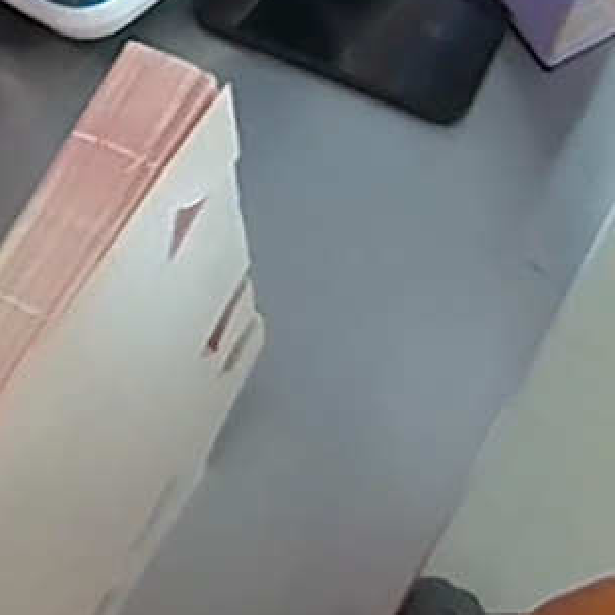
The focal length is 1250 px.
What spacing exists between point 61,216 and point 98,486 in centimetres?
26.7

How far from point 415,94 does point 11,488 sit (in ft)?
1.02

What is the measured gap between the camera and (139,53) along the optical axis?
0.33m

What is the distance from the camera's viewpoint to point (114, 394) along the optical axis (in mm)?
558

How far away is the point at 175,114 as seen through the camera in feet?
1.05

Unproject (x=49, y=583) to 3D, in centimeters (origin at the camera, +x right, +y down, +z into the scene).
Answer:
(-11.0, 11.7, 54.3)

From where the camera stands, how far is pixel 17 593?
1.754 ft

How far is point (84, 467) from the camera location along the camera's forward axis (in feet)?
1.81

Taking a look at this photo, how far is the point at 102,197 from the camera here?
313mm

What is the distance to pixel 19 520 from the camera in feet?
1.77

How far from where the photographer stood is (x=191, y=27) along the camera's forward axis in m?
0.71

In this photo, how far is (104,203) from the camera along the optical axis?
1.025 ft

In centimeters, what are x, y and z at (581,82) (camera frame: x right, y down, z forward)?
(15.7, -12.9, 70.6)

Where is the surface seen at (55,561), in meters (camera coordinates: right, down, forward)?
(-0.108, 0.108, 0.545)
